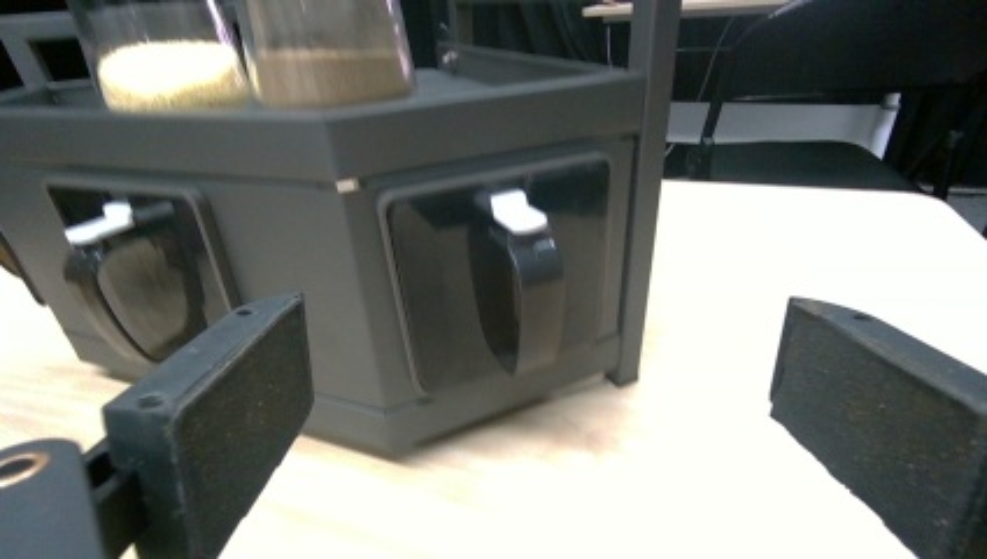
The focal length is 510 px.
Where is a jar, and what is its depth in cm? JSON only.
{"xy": [327, 45], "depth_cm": 17.5}
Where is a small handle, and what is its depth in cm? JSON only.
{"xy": [515, 259], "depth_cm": 15.5}
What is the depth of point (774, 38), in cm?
84.0
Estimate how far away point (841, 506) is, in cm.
18.0
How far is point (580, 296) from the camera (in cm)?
20.7
